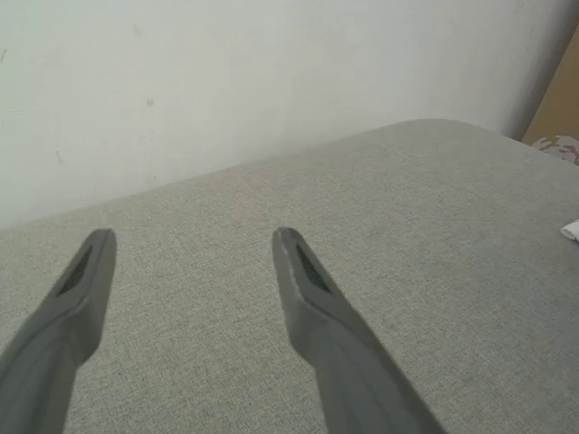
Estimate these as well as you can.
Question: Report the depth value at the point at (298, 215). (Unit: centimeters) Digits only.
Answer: 36.9

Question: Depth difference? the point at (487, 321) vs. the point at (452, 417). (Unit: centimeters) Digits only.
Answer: 5.6

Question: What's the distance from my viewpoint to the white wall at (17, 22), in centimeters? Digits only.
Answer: 33.5

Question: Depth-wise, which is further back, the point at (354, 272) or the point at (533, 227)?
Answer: point at (533, 227)

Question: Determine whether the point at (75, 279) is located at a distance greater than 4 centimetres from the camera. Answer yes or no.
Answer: Yes

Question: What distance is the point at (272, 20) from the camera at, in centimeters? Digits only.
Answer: 50.8

